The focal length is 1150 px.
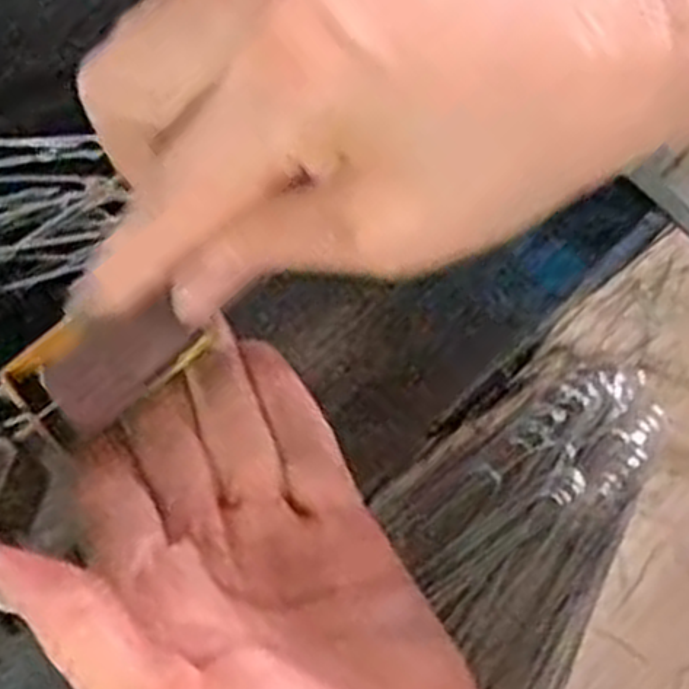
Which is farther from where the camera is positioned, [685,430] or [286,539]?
[685,430]

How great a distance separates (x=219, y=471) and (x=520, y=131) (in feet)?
0.43

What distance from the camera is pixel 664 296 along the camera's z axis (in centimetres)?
47.0

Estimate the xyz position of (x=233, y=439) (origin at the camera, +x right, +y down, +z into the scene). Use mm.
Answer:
(-29, 25, 311)

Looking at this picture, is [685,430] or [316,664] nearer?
[316,664]

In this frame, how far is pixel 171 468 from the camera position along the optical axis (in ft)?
1.01

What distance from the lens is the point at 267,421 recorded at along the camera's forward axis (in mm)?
313

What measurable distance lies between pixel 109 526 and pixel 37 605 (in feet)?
0.12

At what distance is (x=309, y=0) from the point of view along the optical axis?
0.717 ft

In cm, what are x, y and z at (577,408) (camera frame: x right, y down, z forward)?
(9.1, 2.5, 44.4)

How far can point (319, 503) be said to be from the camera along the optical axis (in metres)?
0.31

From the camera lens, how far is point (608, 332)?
1.531ft

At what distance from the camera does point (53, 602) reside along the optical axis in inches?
10.26

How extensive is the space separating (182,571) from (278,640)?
0.03m

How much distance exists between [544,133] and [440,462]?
0.24 m

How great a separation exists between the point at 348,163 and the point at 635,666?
0.903ft

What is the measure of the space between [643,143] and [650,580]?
25.2 centimetres

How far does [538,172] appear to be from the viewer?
0.762ft

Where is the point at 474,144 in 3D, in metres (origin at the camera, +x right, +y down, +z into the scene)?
(0.026, -0.040, 0.228)

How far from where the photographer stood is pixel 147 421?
12.30 inches
